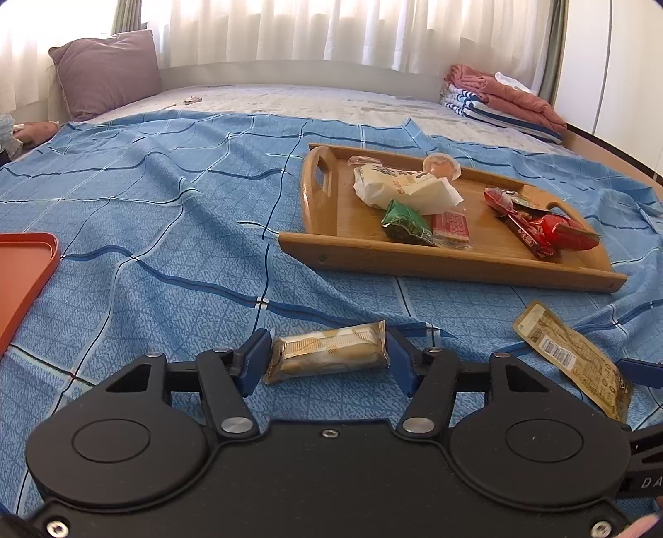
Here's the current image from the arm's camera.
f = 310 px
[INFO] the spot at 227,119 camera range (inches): 22.8
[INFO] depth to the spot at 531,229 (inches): 11.1
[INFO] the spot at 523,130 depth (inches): 43.8
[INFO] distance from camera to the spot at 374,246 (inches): 8.6
